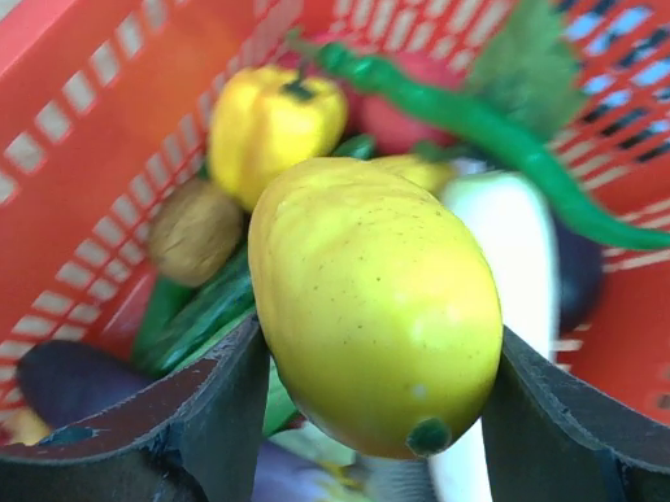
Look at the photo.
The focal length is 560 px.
**Question:** Placing cropped thumbnails of the yellow oval toy fruit at column 373, row 296 and the yellow pepper at column 270, row 129 side by side in their original left-to-right order, which would be at the right end, the yellow pepper at column 270, row 129 or the yellow oval toy fruit at column 373, row 296?
**Answer:** the yellow oval toy fruit

**Question:** Would a gripper moving from the green chilli to the yellow oval toy fruit at column 373, row 296 need to go rightward in the frame?
**Answer:** no

**Question:** If a detector's box for the green chilli landed squarely on the yellow pepper at column 270, row 129, is the box displaced to the right or left of where it belongs?
**Answer:** left

**Question:** If the red basket at column 16, row 140 slid sideways at a constant speed, which way, right or left, would get it out of the photo sooner?
**Answer:** left

